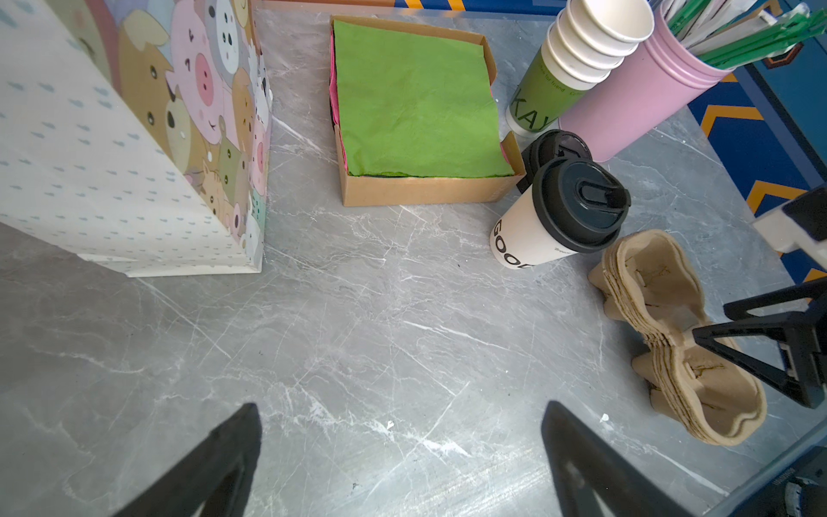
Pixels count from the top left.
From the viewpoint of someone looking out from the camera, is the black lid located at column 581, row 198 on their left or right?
right
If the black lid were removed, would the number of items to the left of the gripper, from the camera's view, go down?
no
